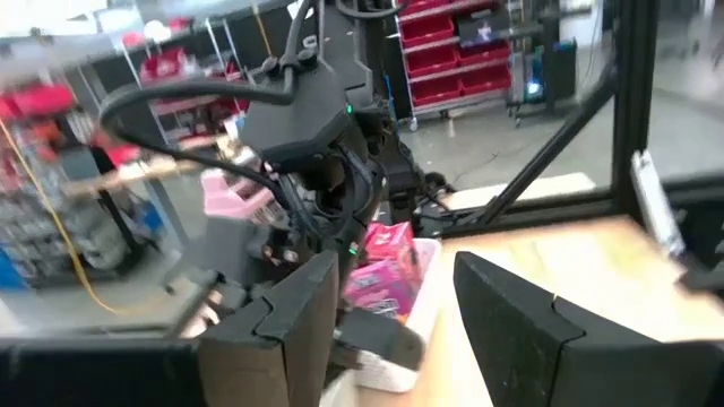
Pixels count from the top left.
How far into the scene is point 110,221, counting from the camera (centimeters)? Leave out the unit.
278.0
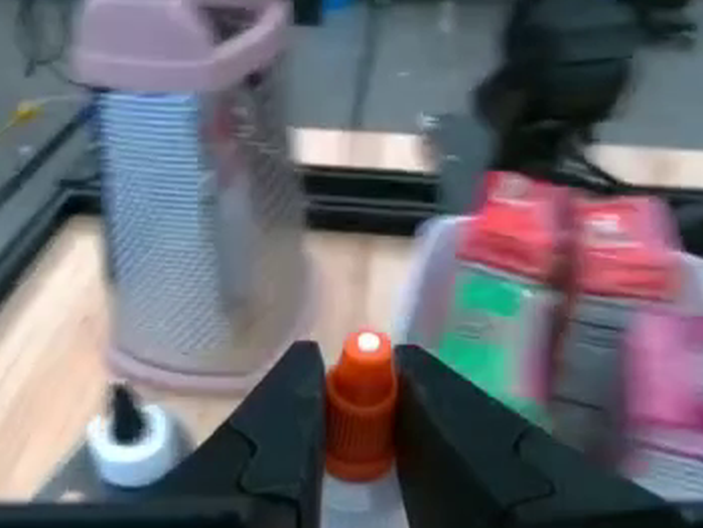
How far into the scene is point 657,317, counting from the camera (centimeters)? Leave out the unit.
25.0
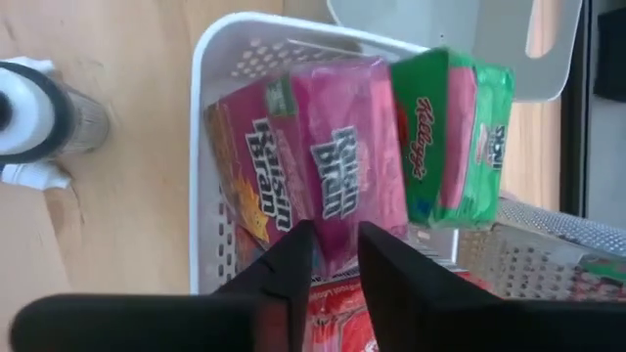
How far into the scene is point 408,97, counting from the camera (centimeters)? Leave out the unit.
13.2
